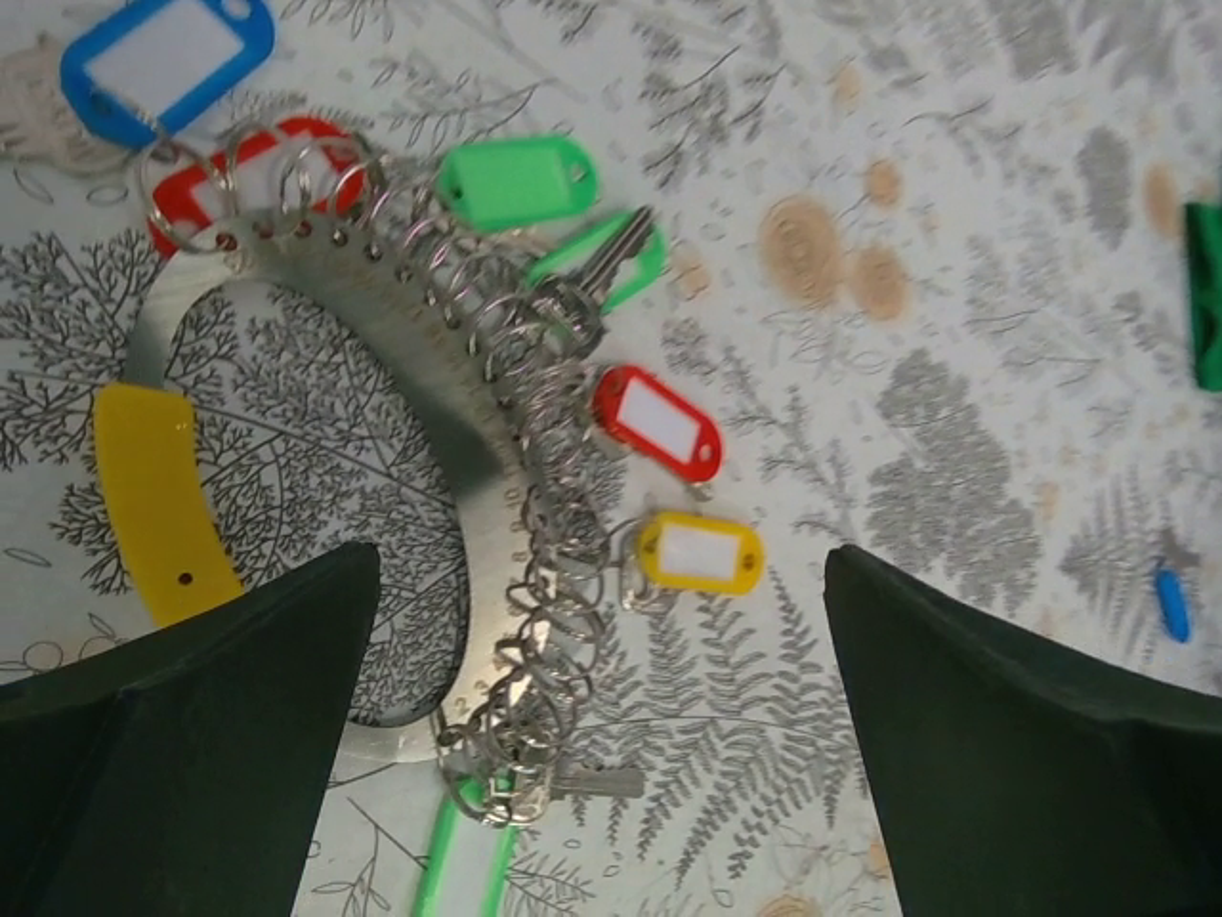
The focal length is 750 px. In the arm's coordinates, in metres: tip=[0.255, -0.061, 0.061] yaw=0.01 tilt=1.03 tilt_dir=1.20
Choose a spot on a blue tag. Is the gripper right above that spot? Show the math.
Blue tag: at (163, 58)
Spot straight below the gripper: (494, 547)
Offset right in the image ≈ -0.078 m
Offset up in the image ≈ 0.105 m
Image right, in the arm's axes = (cos(yaw), sin(yaw)) = (cos(0.01), sin(0.01)) = (1.000, 0.010)
Image up, in the arm's axes = (-sin(yaw), cos(yaw)) = (-0.010, 1.000)
Move = offset right × image right + offset up × image up = -0.078 × (1.000, 0.010) + 0.105 × (-0.010, 1.000) = (-0.079, 0.104) m
New position = tip + move = (0.255, -0.061) + (-0.079, 0.104) = (0.176, 0.043) m
Distance to move = √((-0.079)² + 0.104²) = 0.131 m
Lined up (within 0.02 m)? 0.131 ≥ 0.02, so no
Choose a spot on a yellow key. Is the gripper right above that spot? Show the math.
Yellow key: at (684, 553)
Spot straight below the gripper: (494, 547)
Offset right in the image ≈ 0.058 m
Offset up in the image ≈ -0.004 m
Image right, in the arm's axes = (cos(yaw), sin(yaw)) = (cos(0.01), sin(0.01)) = (1.000, 0.010)
Image up, in the arm's axes = (-sin(yaw), cos(yaw)) = (-0.010, 1.000)
Move = offset right × image right + offset up × image up = 0.058 × (1.000, 0.010) + (-0.004) × (-0.010, 1.000) = (0.058, -0.003) m
New position = tip + move = (0.255, -0.061) + (0.058, -0.003) = (0.313, -0.064) m
Distance to move = √(0.058² + (-0.003)²) = 0.058 m
Lined up (within 0.02 m)? 0.058 ≥ 0.02, so no
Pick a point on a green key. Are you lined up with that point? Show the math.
Green key: at (510, 182)
Spot straight below the gripper: (494, 547)
Offset right in the image ≈ 0.001 m
Offset up in the image ≈ 0.095 m
Image right, in the arm's axes = (cos(yaw), sin(yaw)) = (cos(0.01), sin(0.01)) = (1.000, 0.010)
Image up, in the arm's axes = (-sin(yaw), cos(yaw)) = (-0.010, 1.000)
Move = offset right × image right + offset up × image up = 0.001 × (1.000, 0.010) + 0.095 × (-0.010, 1.000) = (0.000, 0.095) m
New position = tip + move = (0.255, -0.061) + (0.000, 0.095) = (0.255, 0.034) m
Distance to move = √(0.000² + 0.095²) = 0.095 m
Lined up (within 0.02 m)? 0.095 ≥ 0.02, so no
